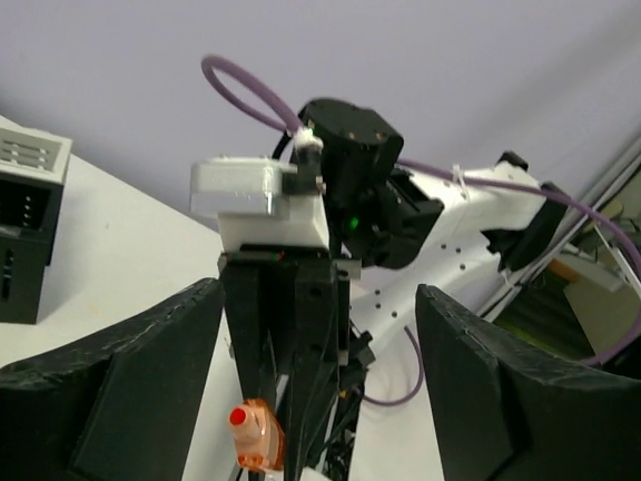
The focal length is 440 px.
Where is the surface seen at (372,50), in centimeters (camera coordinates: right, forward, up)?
(7.6, 64.0, 27.9)

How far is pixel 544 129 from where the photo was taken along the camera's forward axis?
63.6cm

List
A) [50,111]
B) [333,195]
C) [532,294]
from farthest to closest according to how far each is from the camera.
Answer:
[532,294], [50,111], [333,195]

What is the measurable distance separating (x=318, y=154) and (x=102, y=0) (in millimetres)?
681

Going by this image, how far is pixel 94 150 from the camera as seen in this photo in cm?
82.6

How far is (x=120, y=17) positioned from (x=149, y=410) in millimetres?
773

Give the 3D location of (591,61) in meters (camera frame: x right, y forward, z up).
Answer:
(0.370, 0.581, 0.244)

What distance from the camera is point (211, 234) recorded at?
0.794m

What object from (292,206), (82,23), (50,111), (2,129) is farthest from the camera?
(50,111)

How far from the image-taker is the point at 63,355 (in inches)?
3.30

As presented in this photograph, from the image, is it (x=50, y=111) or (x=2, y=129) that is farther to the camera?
(x=50, y=111)

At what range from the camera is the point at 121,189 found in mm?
776

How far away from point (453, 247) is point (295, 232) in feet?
1.129

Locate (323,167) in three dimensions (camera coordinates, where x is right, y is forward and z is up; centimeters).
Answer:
(0.2, 27.8, 4.6)

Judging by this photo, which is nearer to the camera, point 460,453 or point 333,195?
point 460,453

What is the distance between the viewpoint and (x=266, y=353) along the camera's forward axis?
0.781 ft

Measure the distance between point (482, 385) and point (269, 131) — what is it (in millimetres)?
697

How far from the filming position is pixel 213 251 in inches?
29.83

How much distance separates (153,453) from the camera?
0.096m

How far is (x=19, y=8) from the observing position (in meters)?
0.731

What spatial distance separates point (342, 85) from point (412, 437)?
1.766 feet

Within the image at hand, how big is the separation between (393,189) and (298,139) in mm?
142

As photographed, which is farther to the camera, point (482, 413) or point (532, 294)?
point (532, 294)
